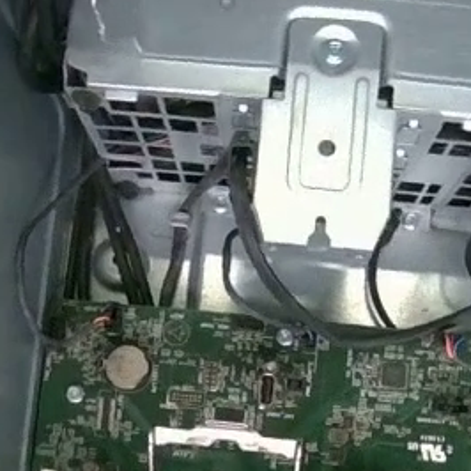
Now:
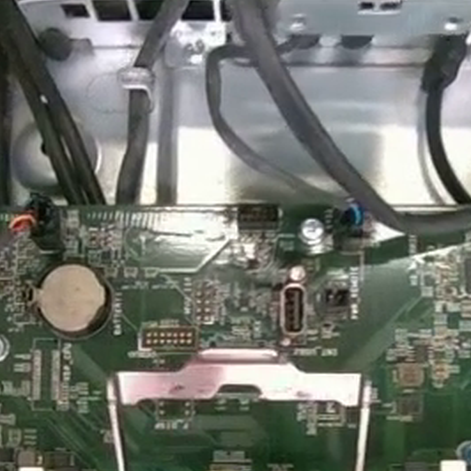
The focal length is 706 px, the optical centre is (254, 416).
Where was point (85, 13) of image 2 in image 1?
[151, 176]
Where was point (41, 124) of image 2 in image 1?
[114, 244]
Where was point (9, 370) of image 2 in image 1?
[82, 409]
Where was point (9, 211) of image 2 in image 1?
[90, 304]
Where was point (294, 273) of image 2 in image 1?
[270, 366]
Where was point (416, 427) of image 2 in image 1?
[340, 469]
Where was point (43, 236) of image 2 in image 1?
[112, 326]
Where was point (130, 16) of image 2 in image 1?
[179, 180]
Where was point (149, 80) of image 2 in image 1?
[188, 220]
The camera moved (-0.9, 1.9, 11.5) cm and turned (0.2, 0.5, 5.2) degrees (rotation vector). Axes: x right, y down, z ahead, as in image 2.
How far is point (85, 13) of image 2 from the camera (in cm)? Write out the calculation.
Same point in image 1: (151, 176)
Lens distortion: too large to triangulate
Depth by eye ≈ 21.9 cm
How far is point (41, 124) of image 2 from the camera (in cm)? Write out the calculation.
Same point in image 1: (114, 244)
Lens distortion: small
With the camera's turn undone = (114, 244) rotated by (-0.2, -0.5, -5.2) degrees = (93, 260)
Shift in y = 260 − 124 = 136 px
Pixels from centre = 260 − 416 = -156 px
Depth = (focal length × move down − pixels from centre × move ahead) ÷ shift = (706 × 1.9 − (-156) × 11.5) ÷ 136 = (1341.4 − (-1794)) ÷ 136 = 3135.4 ÷ 136 = 23.1 cm
